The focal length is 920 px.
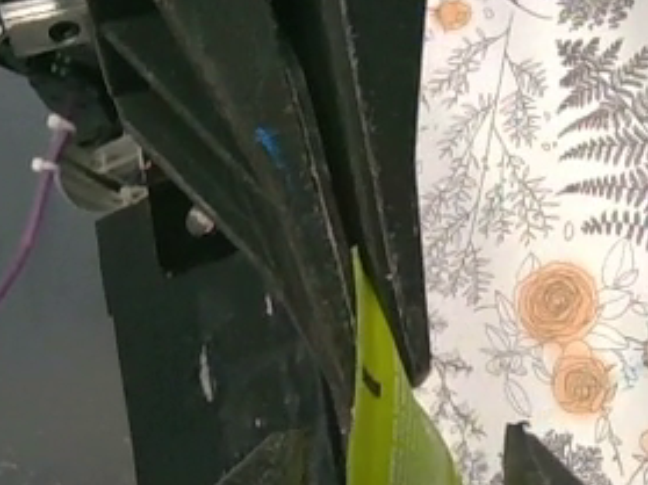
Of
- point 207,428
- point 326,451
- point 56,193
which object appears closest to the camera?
point 326,451

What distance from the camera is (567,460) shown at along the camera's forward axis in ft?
1.310

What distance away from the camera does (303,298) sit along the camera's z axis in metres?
0.154

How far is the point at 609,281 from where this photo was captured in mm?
416

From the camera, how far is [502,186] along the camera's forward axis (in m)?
0.457

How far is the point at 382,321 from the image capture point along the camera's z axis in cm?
14.9

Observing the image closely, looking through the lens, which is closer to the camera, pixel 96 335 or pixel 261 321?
pixel 261 321

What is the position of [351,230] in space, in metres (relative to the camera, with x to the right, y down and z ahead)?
(0.005, -0.002, 0.152)

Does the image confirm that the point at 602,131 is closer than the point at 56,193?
Yes

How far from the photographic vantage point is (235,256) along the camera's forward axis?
1.713 ft

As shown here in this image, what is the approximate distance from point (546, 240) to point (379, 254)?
0.999ft

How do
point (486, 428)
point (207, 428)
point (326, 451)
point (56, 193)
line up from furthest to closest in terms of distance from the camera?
point (56, 193)
point (207, 428)
point (326, 451)
point (486, 428)

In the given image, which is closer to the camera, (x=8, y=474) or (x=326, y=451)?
(x=326, y=451)

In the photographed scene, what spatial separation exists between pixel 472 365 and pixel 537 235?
7.1 cm

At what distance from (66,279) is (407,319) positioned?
1.497 ft

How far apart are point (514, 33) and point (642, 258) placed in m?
0.143

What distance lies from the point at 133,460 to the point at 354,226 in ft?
1.299

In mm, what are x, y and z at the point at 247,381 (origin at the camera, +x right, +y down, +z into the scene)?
(-41, 76, 493)

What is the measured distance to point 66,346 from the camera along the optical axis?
0.559m

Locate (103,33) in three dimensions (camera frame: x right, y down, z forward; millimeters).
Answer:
(-38, -36, 167)

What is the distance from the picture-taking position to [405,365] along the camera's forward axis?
0.512 ft

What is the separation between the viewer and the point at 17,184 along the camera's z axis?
0.620 meters

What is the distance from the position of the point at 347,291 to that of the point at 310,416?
1.086ft
